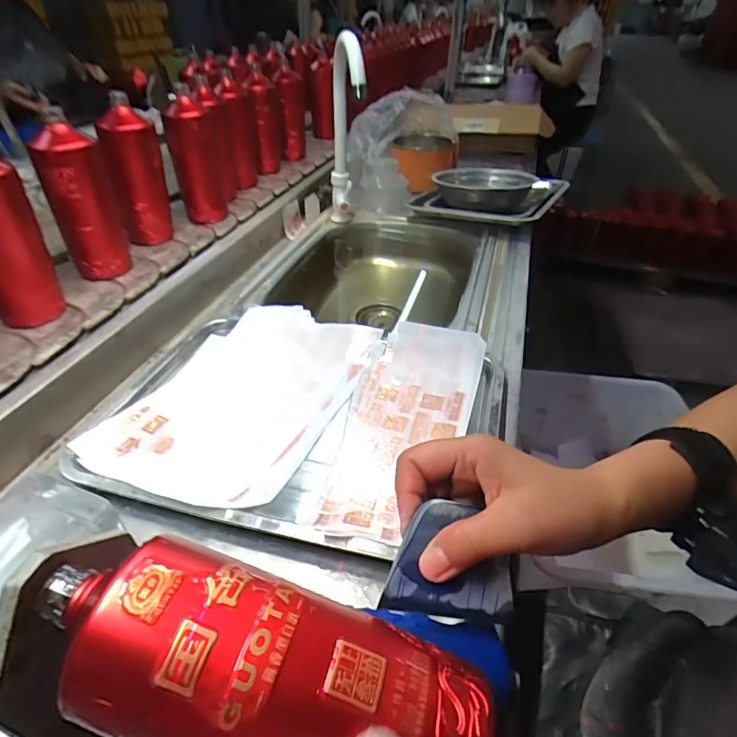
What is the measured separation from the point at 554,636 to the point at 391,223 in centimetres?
71.0

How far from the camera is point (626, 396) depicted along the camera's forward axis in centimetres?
117.9

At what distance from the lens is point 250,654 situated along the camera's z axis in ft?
0.645

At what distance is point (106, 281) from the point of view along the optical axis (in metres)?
0.669

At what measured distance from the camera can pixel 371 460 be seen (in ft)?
1.432

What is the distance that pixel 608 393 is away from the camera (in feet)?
3.883

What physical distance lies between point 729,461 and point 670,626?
0.403 ft

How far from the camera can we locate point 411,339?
1.797 ft

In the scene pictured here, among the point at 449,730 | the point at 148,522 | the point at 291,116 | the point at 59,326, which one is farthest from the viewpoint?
the point at 291,116

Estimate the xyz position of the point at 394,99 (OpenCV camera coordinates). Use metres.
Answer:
(0.052, -0.534, 0.946)

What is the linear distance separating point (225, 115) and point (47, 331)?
514 millimetres

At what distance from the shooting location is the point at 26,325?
0.582 metres

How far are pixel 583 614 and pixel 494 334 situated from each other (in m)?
0.315

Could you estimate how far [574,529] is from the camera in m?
0.246

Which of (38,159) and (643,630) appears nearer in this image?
(643,630)

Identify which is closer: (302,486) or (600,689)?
(600,689)

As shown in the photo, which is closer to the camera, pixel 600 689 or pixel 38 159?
pixel 600 689

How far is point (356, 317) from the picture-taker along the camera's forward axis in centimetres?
75.2

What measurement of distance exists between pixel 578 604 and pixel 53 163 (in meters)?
0.761

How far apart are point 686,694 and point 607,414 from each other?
3.394 ft

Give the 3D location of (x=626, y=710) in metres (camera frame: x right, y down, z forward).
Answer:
(0.155, 0.206, 0.287)

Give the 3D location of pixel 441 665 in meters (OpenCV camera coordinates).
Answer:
(0.033, 0.136, 0.217)

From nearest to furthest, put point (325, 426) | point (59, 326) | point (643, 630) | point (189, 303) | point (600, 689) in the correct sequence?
point (600, 689)
point (643, 630)
point (325, 426)
point (59, 326)
point (189, 303)
